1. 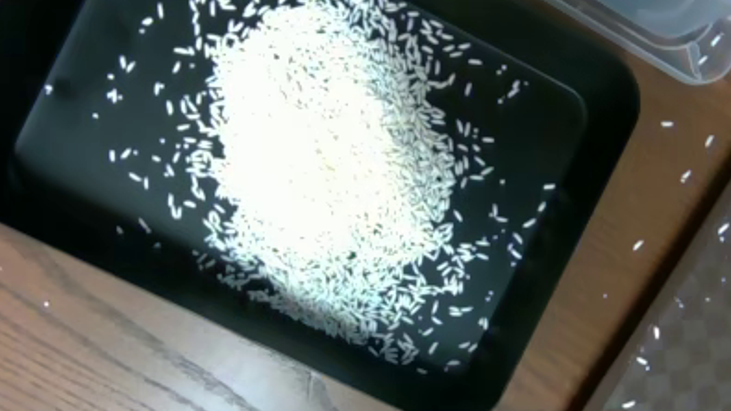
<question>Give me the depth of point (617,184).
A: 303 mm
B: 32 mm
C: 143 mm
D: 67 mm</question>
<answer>A: 303 mm</answer>
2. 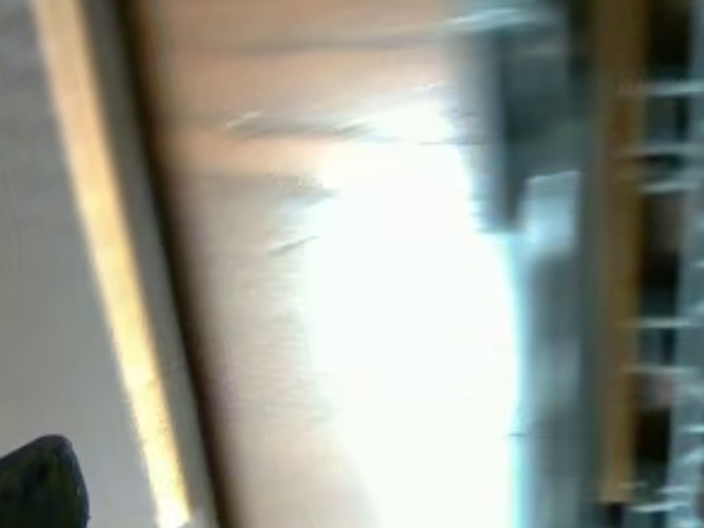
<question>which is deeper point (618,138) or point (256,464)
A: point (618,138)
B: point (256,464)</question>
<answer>B: point (256,464)</answer>
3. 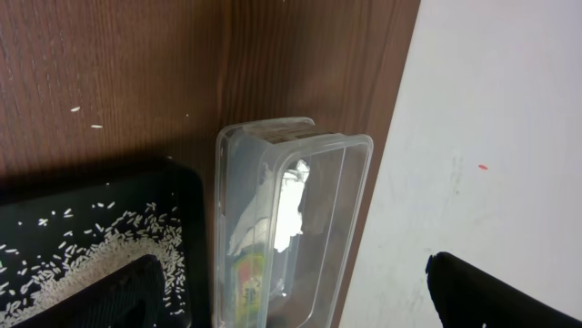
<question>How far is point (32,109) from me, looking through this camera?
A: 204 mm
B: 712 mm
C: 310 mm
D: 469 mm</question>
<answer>A: 204 mm</answer>
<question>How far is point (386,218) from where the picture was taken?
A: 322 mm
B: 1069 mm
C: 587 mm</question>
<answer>C: 587 mm</answer>
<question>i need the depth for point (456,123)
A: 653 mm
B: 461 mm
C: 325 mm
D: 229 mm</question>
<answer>B: 461 mm</answer>
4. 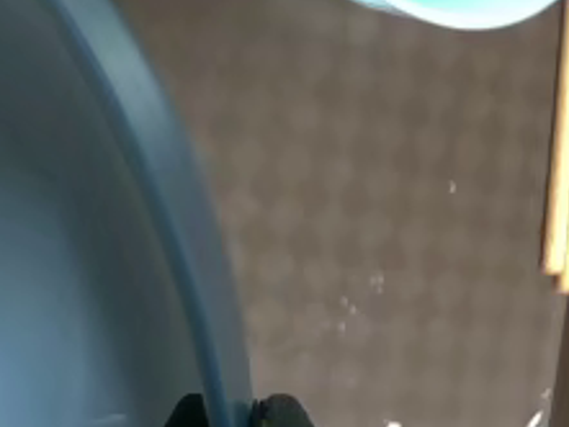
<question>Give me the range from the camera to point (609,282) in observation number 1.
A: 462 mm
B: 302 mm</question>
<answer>B: 302 mm</answer>
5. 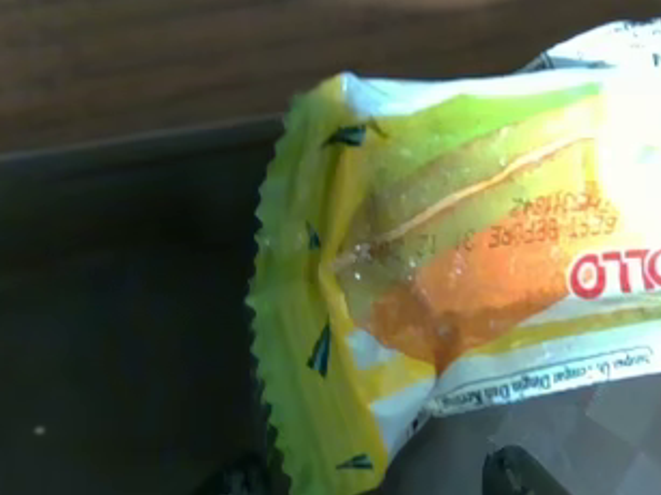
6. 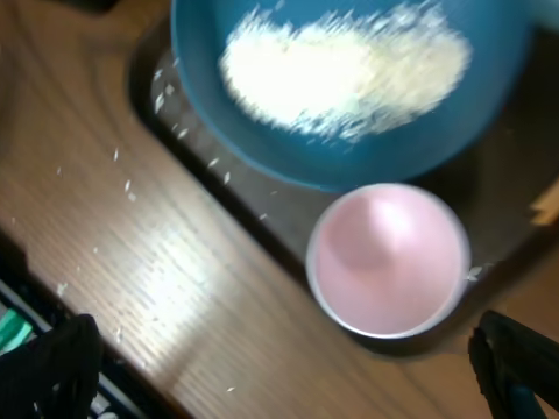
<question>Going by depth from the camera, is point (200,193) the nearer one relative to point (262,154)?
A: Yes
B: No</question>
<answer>B: No</answer>
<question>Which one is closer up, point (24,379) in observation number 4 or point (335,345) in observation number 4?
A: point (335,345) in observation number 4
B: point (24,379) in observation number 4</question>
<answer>B: point (24,379) in observation number 4</answer>
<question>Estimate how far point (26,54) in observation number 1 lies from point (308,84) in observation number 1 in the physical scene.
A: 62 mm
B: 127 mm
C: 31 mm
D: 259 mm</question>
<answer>B: 127 mm</answer>
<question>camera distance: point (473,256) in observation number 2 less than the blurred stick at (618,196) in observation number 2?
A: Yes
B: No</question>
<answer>B: No</answer>
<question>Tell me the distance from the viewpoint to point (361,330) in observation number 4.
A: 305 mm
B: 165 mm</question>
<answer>A: 305 mm</answer>
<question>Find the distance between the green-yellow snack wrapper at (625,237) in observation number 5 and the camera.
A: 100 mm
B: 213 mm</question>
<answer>A: 100 mm</answer>
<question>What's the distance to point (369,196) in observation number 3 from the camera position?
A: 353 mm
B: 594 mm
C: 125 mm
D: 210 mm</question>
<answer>B: 594 mm</answer>
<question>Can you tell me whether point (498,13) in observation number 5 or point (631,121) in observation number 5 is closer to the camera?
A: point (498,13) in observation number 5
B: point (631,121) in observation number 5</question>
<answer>B: point (631,121) in observation number 5</answer>
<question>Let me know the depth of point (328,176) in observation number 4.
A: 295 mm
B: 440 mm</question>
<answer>A: 295 mm</answer>
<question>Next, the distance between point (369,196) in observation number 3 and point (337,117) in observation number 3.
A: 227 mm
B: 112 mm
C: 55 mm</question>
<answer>A: 227 mm</answer>
